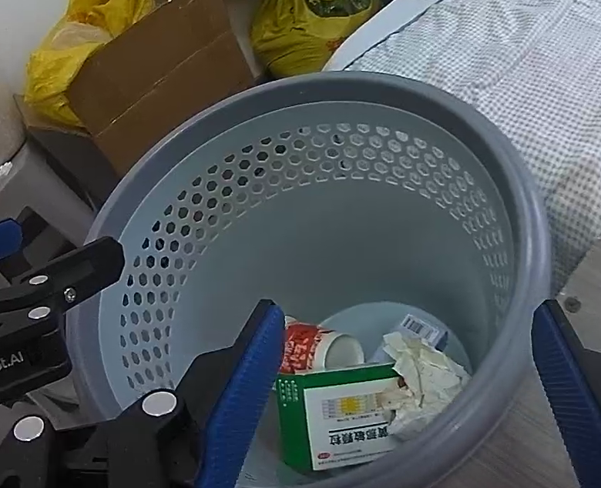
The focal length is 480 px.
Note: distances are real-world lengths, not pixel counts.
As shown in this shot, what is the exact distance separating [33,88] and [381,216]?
0.750m

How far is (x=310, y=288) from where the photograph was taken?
0.451 metres

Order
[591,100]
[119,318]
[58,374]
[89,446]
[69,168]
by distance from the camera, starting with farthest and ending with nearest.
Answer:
[69,168], [591,100], [119,318], [58,374], [89,446]

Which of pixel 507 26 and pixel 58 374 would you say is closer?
pixel 58 374

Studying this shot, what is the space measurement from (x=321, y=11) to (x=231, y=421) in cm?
125.3

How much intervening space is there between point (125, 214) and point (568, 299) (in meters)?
0.267

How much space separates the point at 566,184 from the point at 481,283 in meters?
0.122

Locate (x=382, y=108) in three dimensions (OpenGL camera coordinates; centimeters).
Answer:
(5.1, 8.7, -29.2)

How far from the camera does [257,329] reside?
0.110 m

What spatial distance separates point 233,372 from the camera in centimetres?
9.6

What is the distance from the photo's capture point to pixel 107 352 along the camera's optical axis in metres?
0.259

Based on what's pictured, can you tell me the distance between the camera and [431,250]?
0.359 metres

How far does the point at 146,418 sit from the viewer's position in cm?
7.9

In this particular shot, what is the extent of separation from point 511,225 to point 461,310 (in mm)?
180

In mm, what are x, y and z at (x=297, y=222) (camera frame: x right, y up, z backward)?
(-2, 18, -393)

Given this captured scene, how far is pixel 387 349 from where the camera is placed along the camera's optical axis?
14.02 inches

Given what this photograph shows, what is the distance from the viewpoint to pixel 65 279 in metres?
0.153

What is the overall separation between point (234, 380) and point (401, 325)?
356 millimetres

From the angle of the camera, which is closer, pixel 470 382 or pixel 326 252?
pixel 470 382

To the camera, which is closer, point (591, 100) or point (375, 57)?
point (591, 100)

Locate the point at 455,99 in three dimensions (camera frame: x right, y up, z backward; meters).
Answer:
(0.087, 0.082, -0.251)

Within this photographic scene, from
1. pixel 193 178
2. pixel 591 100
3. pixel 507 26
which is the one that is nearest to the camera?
pixel 193 178

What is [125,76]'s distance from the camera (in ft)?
2.847
